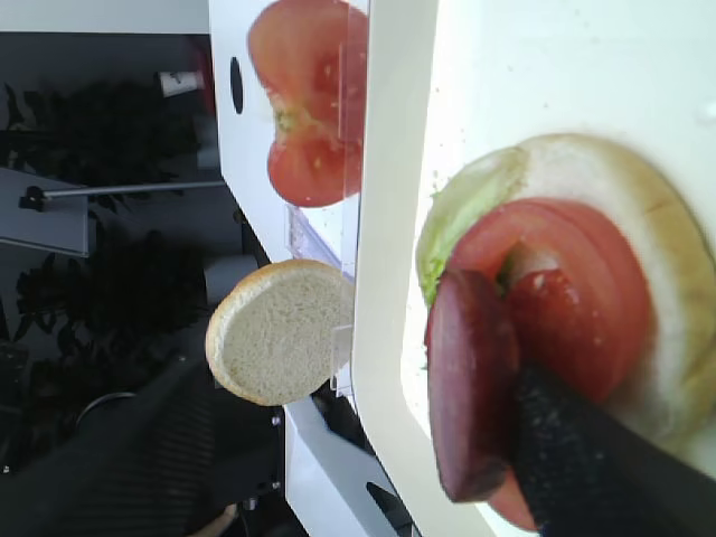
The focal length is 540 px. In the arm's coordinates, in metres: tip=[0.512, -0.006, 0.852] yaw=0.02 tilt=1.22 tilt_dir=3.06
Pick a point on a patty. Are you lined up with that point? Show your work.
Patty: at (469, 391)
Spot straight below the gripper: (451, 385)
Offset right in the picture: about 0.009 m
Offset up in the picture: about 0.004 m
Picture right, in the arm's axes = (cos(yaw), sin(yaw)) = (cos(0.02), sin(0.02)) = (1.000, 0.020)
Picture up, in the arm's axes = (-sin(yaw), cos(yaw)) = (-0.020, 1.000)
Move = offset right * picture right + offset up * picture up = 0.009 * (1.000, 0.020) + 0.004 * (-0.020, 1.000) = (0.009, 0.004) m
Target = tip + move = (0.512, -0.006) + (0.009, 0.004) = (0.521, -0.002) m
Length of the move = sqrt(0.009^2 + 0.004^2) = 0.010 m
Lined up (within 0.02 m)? 0.010 < 0.02, so yes
